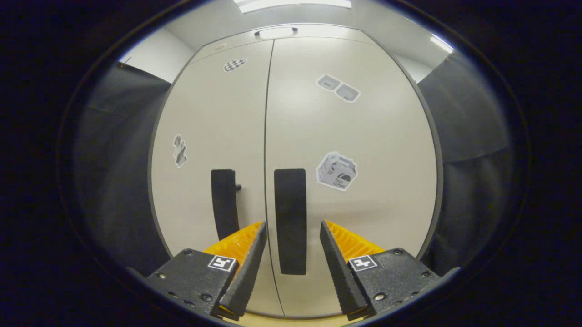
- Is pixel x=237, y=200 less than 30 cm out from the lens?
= yes
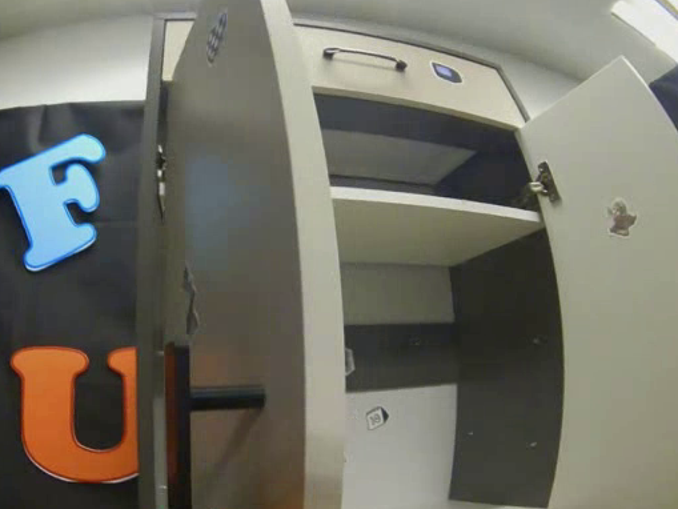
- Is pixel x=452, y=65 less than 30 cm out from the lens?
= no
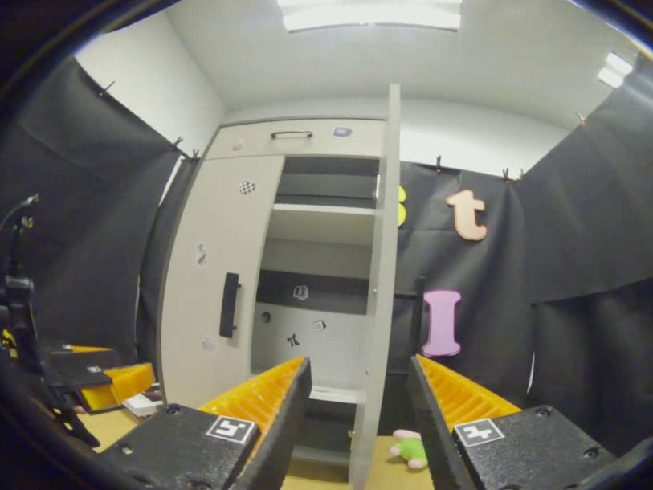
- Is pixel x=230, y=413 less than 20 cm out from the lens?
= yes
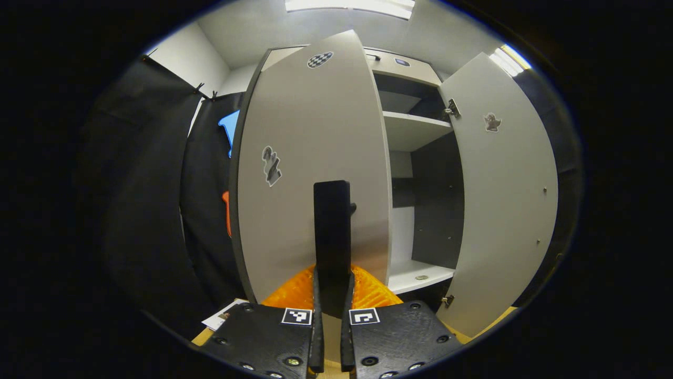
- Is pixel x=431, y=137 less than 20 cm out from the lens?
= no
